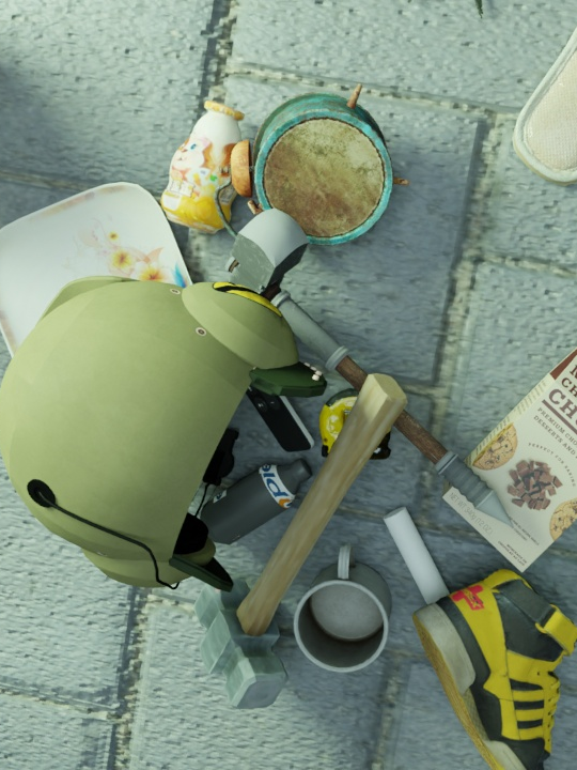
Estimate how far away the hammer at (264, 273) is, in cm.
82.1
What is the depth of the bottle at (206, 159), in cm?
85.8
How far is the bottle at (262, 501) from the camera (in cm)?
89.9
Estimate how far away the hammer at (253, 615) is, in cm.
82.5
